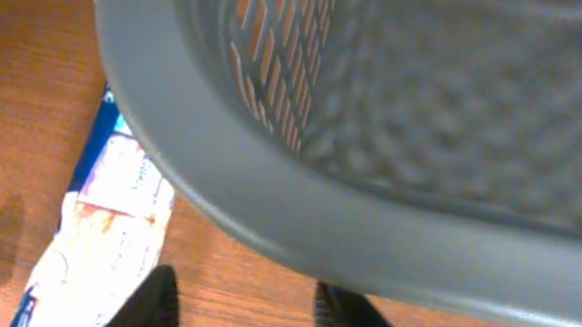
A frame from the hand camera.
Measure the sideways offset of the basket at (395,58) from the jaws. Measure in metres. It comes to 0.111 m right.
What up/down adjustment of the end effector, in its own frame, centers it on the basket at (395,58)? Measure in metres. Move 0.029 m down.
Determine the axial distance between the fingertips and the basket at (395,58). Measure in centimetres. That'd be 28.0 cm.
